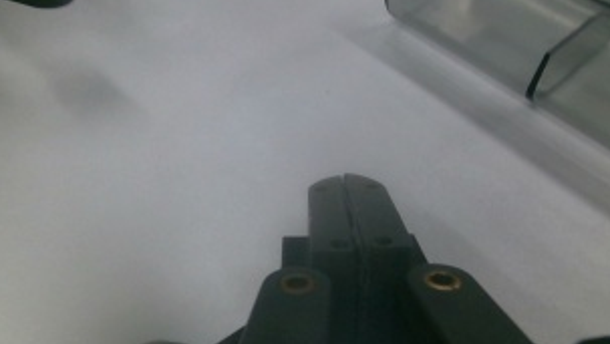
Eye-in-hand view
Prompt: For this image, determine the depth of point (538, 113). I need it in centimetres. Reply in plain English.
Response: From where the picture was taken, point (538, 113) is about 14.1 cm away.

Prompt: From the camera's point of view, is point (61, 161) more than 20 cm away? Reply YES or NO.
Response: NO

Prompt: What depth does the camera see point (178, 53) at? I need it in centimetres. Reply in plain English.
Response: In this image, the depth of point (178, 53) is roughly 17.3 cm.

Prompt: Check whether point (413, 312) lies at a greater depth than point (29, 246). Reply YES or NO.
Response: NO

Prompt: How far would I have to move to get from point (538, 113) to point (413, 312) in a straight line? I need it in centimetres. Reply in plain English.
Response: Going straight from point (538, 113) to point (413, 312) covers 10.3 cm.

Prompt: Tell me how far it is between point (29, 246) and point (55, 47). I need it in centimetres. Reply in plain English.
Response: Going straight from point (29, 246) to point (55, 47) covers 9.3 cm.

